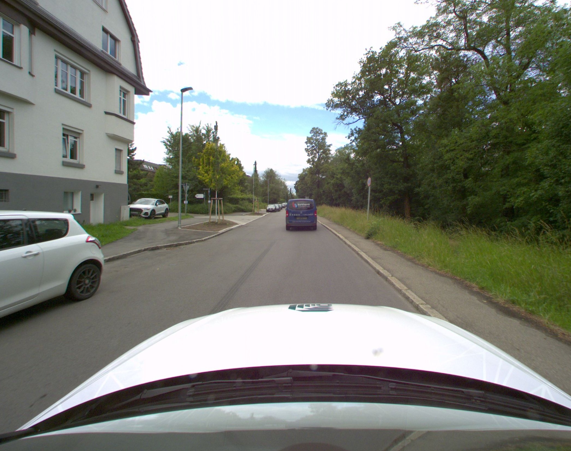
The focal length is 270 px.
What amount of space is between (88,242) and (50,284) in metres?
1.10

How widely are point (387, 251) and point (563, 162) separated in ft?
19.5

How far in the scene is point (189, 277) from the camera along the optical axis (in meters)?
6.75

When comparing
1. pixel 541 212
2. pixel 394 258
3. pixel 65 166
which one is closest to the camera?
pixel 394 258

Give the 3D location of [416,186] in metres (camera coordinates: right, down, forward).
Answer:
(12.89, -3.76, 24.83)

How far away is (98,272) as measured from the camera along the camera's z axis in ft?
16.9

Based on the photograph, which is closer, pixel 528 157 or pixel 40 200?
pixel 528 157

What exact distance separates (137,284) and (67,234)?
6.70ft

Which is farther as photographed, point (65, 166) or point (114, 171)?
point (114, 171)

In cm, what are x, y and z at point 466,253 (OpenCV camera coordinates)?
(482, 72, 675)

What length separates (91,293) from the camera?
4.91 meters

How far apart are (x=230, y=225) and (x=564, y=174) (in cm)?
1834

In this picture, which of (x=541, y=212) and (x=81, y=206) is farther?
(x=81, y=206)

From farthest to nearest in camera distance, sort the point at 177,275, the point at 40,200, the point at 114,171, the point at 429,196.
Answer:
the point at 429,196
the point at 114,171
the point at 40,200
the point at 177,275

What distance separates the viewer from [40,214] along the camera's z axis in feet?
41.6

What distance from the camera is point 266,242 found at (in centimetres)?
1225

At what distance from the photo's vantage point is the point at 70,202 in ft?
48.2

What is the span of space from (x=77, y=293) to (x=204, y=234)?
10.7 m

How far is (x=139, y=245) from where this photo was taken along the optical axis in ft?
38.1

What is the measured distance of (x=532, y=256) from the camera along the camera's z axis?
4.32m

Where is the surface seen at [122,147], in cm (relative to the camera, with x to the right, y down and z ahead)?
(-1029, -494, 1746)

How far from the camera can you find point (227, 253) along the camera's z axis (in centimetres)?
988

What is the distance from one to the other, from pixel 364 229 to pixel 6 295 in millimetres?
11941
